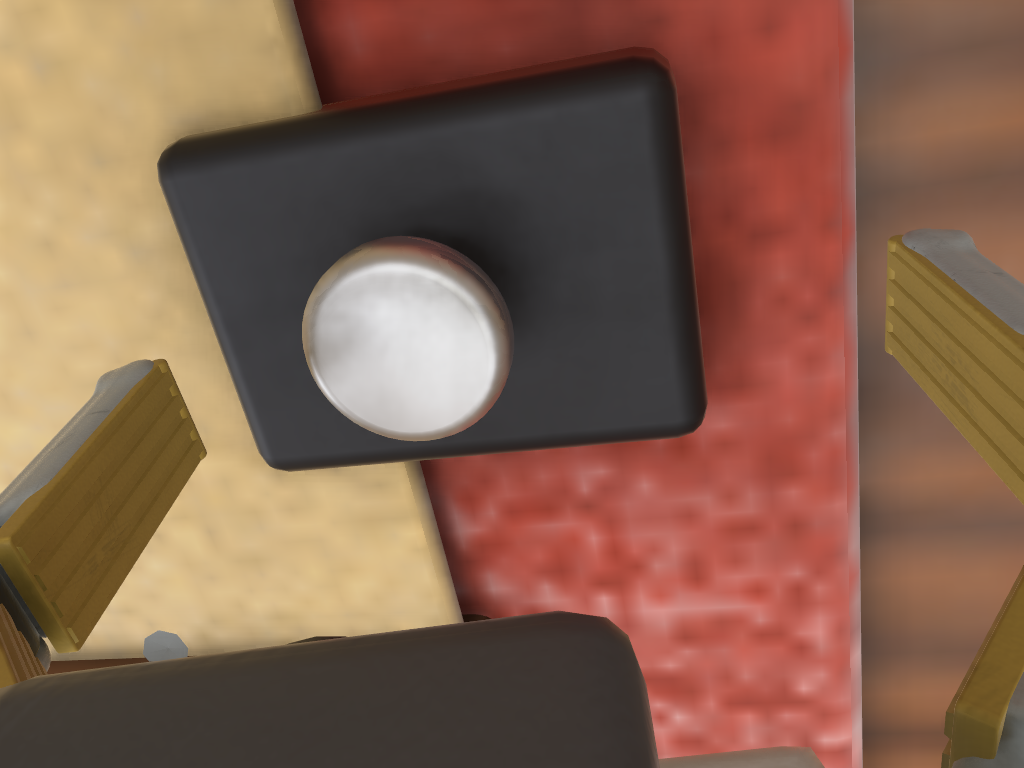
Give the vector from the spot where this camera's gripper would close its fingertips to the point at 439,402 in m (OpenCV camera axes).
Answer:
(-0.017, 0.011, 0.002)

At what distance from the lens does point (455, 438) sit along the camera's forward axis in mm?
211

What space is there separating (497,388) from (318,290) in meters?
0.041

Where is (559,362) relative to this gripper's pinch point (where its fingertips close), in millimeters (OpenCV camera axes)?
(9, 2, 25)

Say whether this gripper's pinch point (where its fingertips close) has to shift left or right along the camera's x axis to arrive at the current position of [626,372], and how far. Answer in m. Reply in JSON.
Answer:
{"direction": "right", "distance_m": 0.025}

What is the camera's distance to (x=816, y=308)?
8.20 inches

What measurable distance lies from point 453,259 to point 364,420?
0.133ft

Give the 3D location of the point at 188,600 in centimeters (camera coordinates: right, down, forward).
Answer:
(-10.2, 6.9, 26.6)

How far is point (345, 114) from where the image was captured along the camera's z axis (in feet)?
0.599

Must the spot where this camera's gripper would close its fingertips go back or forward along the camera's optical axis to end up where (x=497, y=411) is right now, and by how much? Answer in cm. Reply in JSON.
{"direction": "forward", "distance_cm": 3.3}

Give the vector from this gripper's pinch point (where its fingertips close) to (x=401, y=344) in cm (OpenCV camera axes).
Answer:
(-2.4, -0.1, -0.3)

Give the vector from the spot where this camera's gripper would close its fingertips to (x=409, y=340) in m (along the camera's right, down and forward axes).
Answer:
(-0.022, -0.002, -0.004)

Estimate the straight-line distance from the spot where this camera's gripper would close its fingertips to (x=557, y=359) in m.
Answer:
0.026

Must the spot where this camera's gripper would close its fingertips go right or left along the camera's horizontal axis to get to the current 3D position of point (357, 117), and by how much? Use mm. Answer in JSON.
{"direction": "left", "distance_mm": 35}

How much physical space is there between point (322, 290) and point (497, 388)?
4.0 cm

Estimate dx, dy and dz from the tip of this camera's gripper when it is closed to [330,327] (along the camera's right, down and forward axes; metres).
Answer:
(-0.038, -0.005, -0.003)

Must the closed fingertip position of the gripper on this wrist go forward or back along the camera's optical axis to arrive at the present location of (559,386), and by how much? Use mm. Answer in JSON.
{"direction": "forward", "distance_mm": 28}

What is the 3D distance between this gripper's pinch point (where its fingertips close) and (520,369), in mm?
27

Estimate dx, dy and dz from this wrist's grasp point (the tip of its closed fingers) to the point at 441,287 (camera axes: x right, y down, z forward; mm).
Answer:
(-15, -12, -10)

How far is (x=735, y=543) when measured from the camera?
0.243 m
